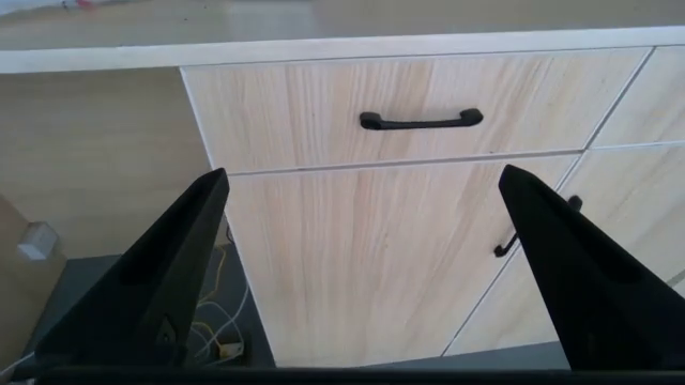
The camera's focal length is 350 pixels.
Estimate, in the real 3D scene, the distance from the drawer at (321, 107) to the spot at pixel (453, 78). (Unit: cm) A rough figure will do. Write numbers in words. -> thirteen centimetres
Does the spot at pixel (286, 76) sit beyond the 65 centimetres mark from the camera? Write 1 for yes and 0 for no. -> 0
How far into the scene is the spot at pixel (453, 78), counting from the camera? (Unit: cm) A rough figure will do. Write numbers in words. -> thirty-three centimetres
Need depth of the drawer at (321, 107) from the camera. (Unit: cm) A rough figure will do. Write numbers in words. -> thirty-three centimetres
Please determine whether the spot at pixel (160, 208) is closer to the camera than the spot at pixel (542, 48). Write 1 for yes and 0 for no. -> 0
